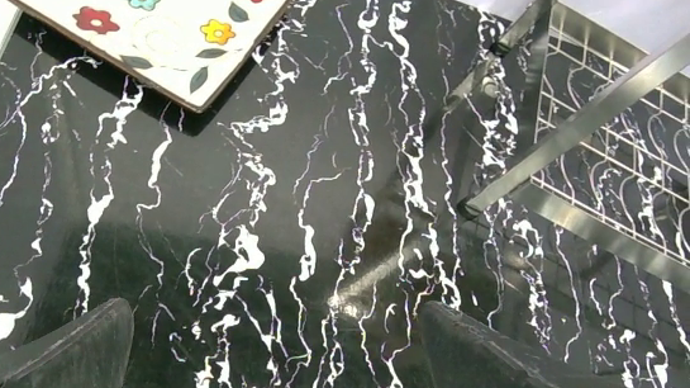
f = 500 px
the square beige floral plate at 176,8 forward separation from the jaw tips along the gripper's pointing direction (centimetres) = 40.3
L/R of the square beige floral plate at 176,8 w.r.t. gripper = left
